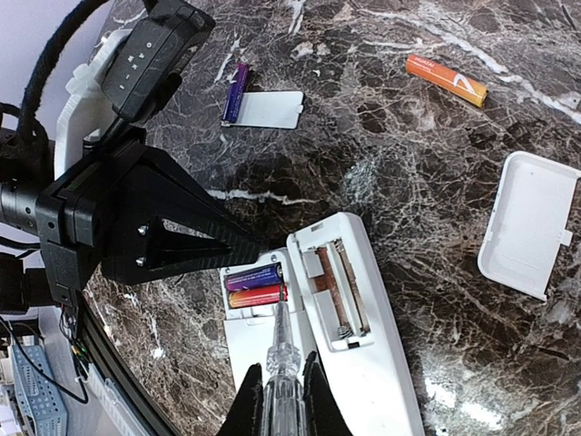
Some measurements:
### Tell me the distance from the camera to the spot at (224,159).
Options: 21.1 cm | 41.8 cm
21.1 cm

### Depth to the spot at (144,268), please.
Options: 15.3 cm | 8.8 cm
15.3 cm

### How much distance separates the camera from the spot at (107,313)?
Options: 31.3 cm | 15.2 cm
31.3 cm

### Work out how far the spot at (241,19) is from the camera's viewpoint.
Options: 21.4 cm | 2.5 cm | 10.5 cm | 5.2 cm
21.4 cm

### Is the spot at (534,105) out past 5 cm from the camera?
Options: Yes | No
Yes

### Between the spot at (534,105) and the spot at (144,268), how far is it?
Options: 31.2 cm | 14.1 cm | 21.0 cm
21.0 cm

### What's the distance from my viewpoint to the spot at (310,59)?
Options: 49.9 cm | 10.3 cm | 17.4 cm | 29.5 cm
17.4 cm

